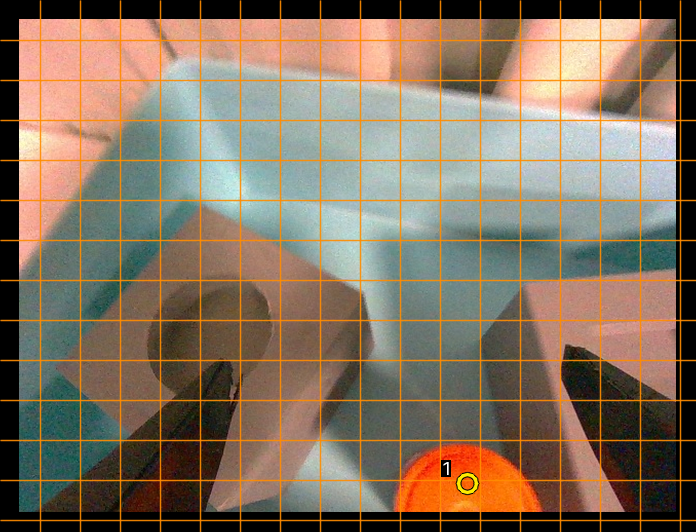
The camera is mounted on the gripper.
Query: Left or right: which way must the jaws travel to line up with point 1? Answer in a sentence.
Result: To reach point 1, the hand has to go right.
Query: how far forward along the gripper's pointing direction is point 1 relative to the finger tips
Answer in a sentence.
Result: The forward distance from the fingertips along the gripper's pointing direction to point 1 is 0.8 cm.
